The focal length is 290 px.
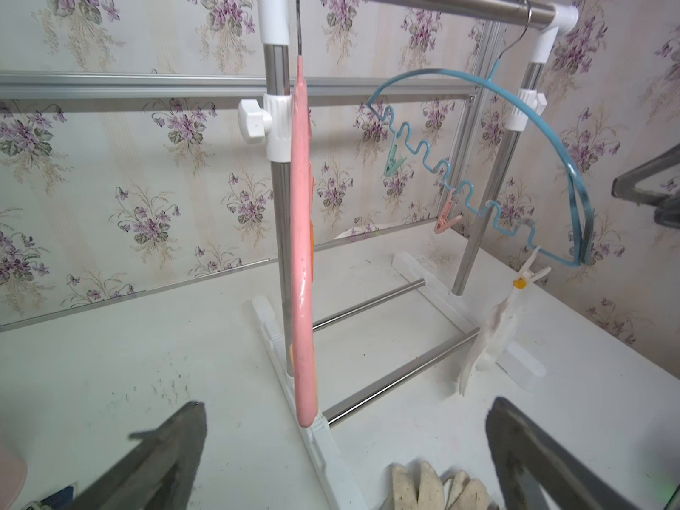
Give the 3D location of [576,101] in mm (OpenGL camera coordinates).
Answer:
(546, 332, -641)

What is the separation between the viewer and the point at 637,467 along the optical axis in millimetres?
407

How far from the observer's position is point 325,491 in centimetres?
36.4

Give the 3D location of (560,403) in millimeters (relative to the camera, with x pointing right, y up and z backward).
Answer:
(374, -235, -477)

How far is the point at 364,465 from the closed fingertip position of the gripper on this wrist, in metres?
0.373

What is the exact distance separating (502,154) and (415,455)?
44.1 centimetres

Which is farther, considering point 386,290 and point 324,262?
point 324,262

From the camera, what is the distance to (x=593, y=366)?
1.770 feet

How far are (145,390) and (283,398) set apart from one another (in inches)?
8.58

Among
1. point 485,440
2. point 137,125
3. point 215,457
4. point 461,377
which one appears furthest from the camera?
point 137,125

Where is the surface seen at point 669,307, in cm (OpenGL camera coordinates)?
(68.4, -10.2, -57.6)

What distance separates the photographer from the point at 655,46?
519mm

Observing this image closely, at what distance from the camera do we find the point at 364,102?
0.712 metres

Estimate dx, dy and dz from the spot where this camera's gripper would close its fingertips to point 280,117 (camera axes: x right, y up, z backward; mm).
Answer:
(-52, 156, -140)

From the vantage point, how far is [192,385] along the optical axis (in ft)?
1.561

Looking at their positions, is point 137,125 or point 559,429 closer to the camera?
point 559,429

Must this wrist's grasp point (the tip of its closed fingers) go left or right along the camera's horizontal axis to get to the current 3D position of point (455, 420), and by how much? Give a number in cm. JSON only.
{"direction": "right", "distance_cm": 18.0}

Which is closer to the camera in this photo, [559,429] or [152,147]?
[559,429]

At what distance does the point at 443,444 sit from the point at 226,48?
0.713 metres

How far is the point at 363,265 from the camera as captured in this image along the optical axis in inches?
29.64

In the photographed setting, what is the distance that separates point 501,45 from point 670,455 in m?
0.886

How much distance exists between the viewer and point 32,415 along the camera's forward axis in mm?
427

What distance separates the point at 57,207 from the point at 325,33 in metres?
0.591

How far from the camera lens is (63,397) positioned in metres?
0.449

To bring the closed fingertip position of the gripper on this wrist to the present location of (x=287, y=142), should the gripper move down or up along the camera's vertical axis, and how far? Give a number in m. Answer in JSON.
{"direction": "up", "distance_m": 0.140}

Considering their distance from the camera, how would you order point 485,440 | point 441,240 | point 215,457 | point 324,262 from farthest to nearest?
point 441,240
point 324,262
point 485,440
point 215,457

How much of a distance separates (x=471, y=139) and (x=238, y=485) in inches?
38.47
